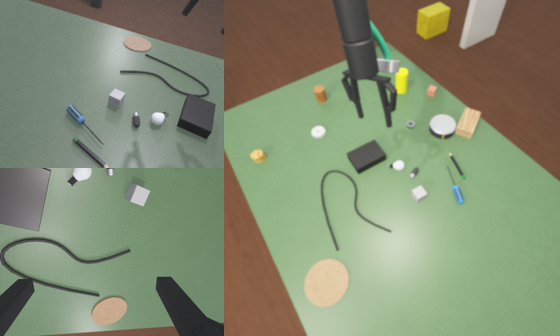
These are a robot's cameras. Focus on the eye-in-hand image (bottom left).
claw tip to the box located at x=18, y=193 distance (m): 0.216
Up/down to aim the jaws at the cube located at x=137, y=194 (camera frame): up
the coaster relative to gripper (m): right: 0.018; down: 0.263; forward: 0.284
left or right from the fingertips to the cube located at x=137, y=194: right
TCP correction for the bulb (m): left: 0.032; up: 0.081
